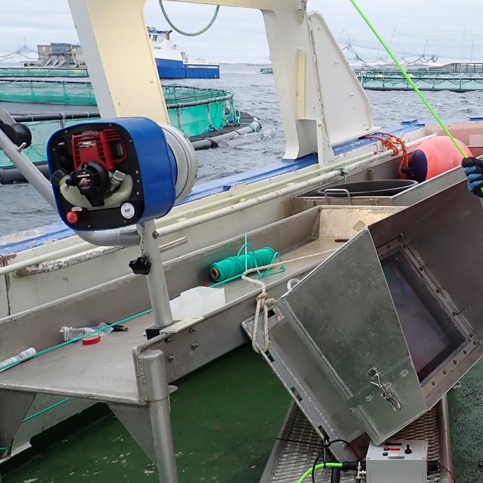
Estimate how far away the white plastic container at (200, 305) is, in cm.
267.4
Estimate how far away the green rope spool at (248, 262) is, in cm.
337.7
